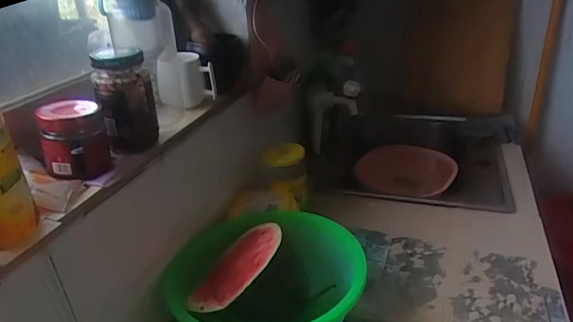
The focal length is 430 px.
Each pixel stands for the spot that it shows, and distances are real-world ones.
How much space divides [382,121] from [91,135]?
1024 millimetres

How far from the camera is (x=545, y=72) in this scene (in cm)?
122.7

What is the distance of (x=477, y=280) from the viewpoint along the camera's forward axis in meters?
0.72

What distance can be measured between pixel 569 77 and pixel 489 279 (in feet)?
2.77

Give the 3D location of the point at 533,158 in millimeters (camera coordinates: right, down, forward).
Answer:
(804, -9, 1389)

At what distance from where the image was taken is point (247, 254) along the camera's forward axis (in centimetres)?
64.3

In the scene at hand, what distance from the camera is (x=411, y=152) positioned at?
1.28m

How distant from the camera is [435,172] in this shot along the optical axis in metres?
1.21

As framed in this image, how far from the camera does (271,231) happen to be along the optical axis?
644 millimetres

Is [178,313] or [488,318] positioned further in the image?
[488,318]

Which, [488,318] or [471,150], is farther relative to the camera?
[471,150]

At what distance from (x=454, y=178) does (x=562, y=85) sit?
1.563 feet

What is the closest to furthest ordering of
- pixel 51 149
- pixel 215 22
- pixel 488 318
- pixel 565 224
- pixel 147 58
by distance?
pixel 51 149, pixel 488 318, pixel 147 58, pixel 215 22, pixel 565 224

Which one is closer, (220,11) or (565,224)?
(220,11)

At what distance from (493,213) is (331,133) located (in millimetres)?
521

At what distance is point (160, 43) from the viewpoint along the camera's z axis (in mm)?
691

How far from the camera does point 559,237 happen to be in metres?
1.14

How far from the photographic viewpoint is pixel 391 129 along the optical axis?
1355mm

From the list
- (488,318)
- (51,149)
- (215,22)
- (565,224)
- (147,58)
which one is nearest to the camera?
(51,149)

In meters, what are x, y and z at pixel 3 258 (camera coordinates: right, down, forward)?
(-0.262, 0.091, 0.395)

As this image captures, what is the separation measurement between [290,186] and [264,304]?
0.31 metres

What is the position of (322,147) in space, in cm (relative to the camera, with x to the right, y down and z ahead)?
(11.2, -4.2, 130.8)

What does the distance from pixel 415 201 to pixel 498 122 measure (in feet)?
1.71
